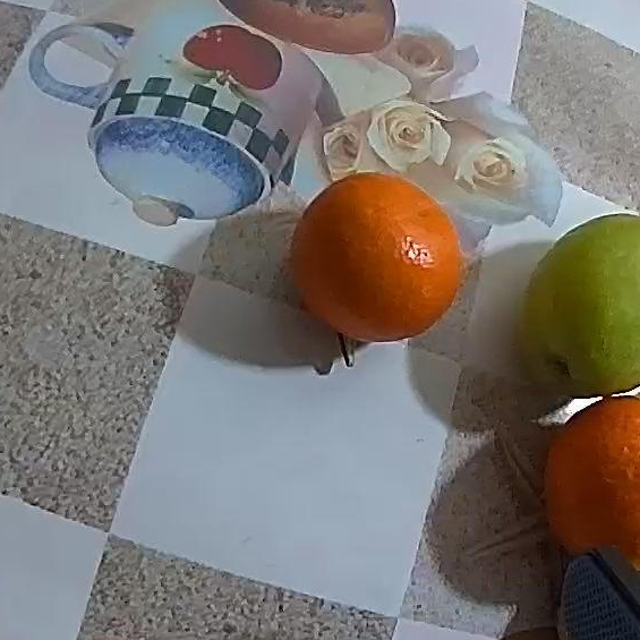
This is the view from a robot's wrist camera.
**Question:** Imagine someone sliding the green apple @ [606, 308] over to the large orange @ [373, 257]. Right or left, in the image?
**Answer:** Left

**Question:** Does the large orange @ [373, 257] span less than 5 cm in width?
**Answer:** Yes

